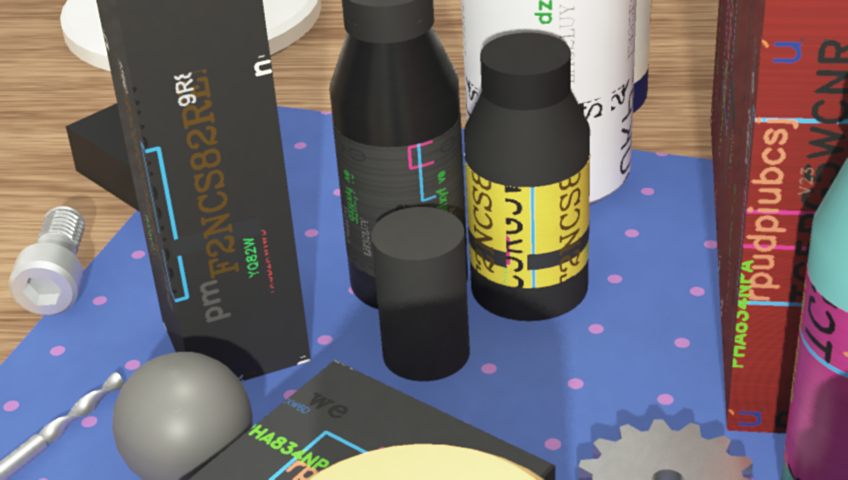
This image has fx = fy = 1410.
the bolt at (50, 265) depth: 0.506 m
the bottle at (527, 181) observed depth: 0.467 m
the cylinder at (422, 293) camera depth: 0.456 m
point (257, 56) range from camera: 0.419 m
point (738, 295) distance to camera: 0.420 m
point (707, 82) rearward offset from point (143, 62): 0.230 m
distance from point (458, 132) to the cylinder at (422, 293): 0.062 m
